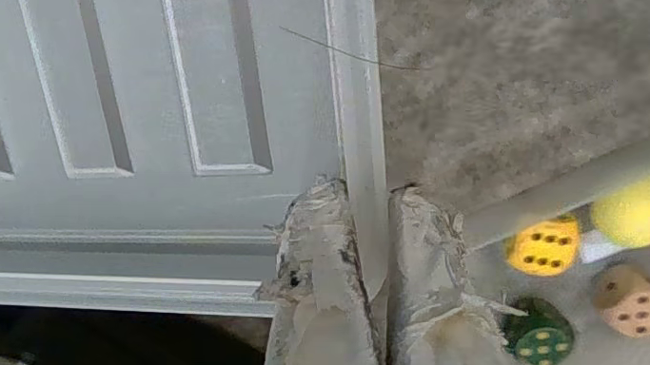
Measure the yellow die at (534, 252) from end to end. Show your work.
True span ≈ 6.1 cm
Endpoints: (508, 262), (579, 238)
Apparent span = sqrt((579 - 508)^2 + (262 - 238)^2) = 75 px
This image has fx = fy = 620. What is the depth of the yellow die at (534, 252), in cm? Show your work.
Depth = focal length * true span / apparent span = 620 * 6.1 / 75 = 50.4 cm
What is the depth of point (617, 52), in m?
0.499
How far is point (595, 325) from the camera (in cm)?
57.9
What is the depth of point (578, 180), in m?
0.515
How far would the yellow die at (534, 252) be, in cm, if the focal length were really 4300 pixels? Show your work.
Depth = focal length * true span / apparent span = 4300 * 6.1 / 75 = 349.7 cm
